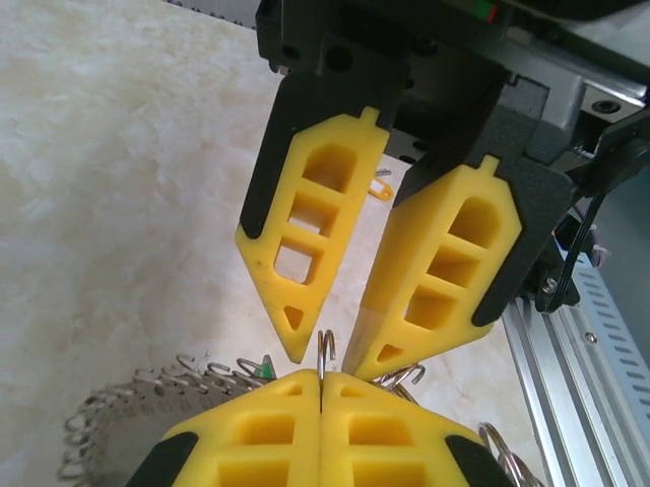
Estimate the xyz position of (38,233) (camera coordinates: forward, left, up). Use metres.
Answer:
(0.243, 0.172, 0.008)

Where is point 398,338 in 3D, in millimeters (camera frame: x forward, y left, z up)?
(99, -20, -23)

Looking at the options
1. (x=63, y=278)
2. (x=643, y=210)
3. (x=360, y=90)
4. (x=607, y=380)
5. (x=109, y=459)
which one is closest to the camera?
(x=360, y=90)

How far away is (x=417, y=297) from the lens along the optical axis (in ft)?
0.35

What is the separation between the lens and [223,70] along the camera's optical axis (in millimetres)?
422

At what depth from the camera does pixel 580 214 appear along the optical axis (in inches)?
14.29

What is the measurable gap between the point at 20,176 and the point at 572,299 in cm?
43.5

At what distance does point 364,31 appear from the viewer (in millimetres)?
89

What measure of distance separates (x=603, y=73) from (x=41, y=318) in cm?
26.0

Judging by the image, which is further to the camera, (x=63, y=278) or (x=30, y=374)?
(x=63, y=278)

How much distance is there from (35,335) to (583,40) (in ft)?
0.84

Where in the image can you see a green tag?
(266, 367)

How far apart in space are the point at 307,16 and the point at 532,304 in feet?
1.05

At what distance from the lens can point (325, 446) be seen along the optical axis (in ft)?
0.20

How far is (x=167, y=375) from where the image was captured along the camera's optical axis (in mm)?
211

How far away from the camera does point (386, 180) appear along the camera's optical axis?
38.2 cm

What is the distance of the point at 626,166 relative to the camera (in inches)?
11.36

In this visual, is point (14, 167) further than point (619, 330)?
No
